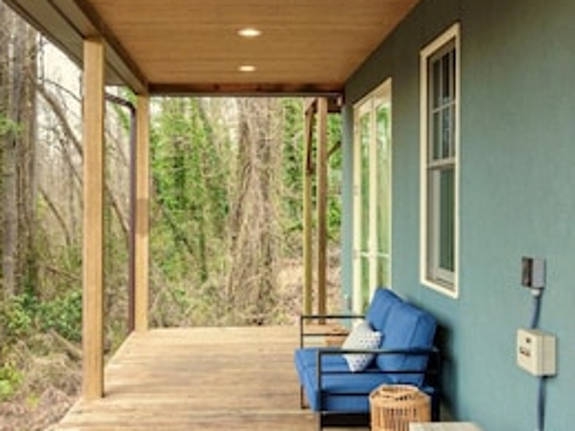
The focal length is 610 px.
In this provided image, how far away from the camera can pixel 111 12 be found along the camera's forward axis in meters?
4.24

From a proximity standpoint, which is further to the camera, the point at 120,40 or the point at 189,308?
the point at 189,308

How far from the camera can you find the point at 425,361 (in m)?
3.79

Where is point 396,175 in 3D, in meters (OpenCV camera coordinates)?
(0.83, -0.31, 5.10)

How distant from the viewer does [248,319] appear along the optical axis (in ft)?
36.1

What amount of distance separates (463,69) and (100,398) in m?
3.37

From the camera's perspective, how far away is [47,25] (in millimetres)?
4176

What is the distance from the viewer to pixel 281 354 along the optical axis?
6.20 m

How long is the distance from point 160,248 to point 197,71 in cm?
558

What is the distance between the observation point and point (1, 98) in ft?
30.4

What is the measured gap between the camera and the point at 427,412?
3.44 metres

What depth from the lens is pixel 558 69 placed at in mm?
2562

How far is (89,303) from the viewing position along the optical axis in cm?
442

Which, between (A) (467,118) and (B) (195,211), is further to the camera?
(B) (195,211)

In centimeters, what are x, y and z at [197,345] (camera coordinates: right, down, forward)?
(-101, 142, 645)

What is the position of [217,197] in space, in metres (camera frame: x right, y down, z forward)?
(-1.39, -0.33, 11.39)

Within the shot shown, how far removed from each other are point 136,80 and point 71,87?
4803 millimetres

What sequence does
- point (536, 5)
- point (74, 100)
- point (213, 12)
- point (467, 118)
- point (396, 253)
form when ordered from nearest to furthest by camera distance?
point (536, 5), point (467, 118), point (213, 12), point (396, 253), point (74, 100)

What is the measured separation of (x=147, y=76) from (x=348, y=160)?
2.55 metres

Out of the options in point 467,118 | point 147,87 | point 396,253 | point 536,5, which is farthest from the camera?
point 147,87

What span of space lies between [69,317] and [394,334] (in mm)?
7175

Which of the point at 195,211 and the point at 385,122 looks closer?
the point at 385,122

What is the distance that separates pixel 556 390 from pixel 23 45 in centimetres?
947
